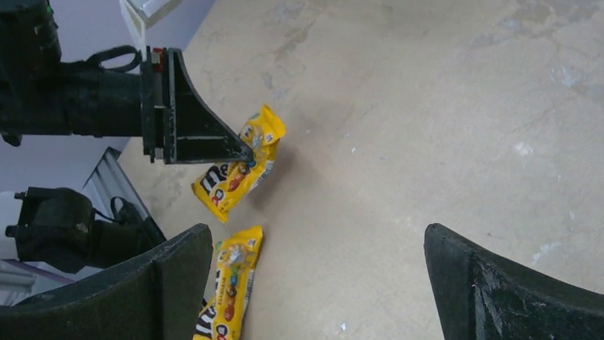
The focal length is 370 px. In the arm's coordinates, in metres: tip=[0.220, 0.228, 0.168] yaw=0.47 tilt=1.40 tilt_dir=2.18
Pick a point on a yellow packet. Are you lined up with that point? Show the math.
Yellow packet: at (234, 178)
Going straight down, the gripper lands at: (453, 293)
Offset right in the image ≈ -0.181 m
Offset up in the image ≈ 0.125 m
Image right, in the arm's axes = (cos(yaw), sin(yaw)) = (cos(0.47), sin(0.47)) = (0.892, 0.453)
Image up, in the arm's axes = (-sin(yaw), cos(yaw)) = (-0.453, 0.892)
Move = offset right · image right + offset up · image up = -0.181 · (0.892, 0.453) + 0.125 · (-0.453, 0.892) = (-0.218, 0.030) m
Target = tip + move = (0.220, 0.228) + (-0.218, 0.030) = (0.002, 0.258) m
Length of the move = √((-0.218)² + 0.030²) = 0.220 m
Lined up (within 0.02 m)? 0.220 ≥ 0.02, so no
